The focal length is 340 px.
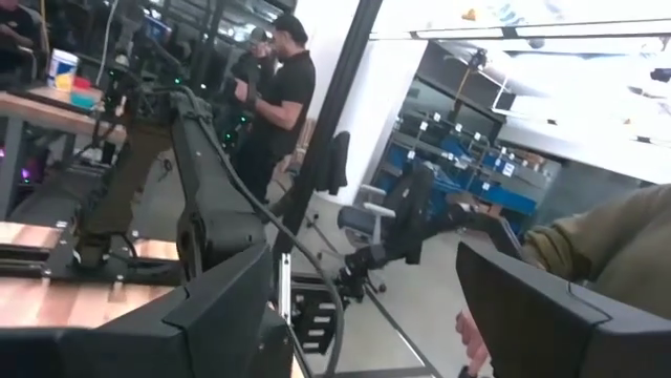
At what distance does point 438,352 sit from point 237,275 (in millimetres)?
2626

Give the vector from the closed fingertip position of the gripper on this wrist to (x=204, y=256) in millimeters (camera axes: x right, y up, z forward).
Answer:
(-123, -36, 179)

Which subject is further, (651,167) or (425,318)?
(651,167)

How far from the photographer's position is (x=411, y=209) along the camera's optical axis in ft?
8.064

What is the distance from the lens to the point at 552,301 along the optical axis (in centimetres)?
6.7

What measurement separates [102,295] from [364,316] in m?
2.060

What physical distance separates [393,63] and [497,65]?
1.780 metres

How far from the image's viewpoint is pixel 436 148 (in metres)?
5.021

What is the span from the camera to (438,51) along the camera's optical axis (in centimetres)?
482.1

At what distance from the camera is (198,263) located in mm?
287

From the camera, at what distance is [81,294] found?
582 millimetres

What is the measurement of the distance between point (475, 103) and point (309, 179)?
16.137 feet

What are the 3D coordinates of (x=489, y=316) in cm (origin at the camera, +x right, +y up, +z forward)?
(4.0, -3.3, 8.9)

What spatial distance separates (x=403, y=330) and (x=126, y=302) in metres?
2.183

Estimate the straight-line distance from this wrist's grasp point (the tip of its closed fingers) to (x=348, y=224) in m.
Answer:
2.531

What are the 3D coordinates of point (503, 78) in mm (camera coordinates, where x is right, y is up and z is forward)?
(2390, 1639, 4855)

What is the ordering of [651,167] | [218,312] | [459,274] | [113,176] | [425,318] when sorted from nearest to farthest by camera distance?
[218,312] → [459,274] → [113,176] → [425,318] → [651,167]

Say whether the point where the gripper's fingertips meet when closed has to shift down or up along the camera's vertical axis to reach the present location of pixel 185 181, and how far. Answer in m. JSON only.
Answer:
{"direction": "up", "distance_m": 0.031}

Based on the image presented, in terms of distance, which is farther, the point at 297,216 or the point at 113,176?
the point at 297,216

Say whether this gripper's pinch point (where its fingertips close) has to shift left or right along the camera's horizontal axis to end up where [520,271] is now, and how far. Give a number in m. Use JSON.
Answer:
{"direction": "right", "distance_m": 0.034}

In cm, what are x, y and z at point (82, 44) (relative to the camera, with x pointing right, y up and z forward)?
(-249.3, 143.9, 327.6)

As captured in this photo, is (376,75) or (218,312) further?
(376,75)

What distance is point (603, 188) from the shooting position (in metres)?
4.363

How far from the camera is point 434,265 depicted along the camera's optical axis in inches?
158.41

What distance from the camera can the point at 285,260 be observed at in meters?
0.775

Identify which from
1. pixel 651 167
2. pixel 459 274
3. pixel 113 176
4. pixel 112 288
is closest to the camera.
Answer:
pixel 459 274

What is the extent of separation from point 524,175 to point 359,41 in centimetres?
505.7
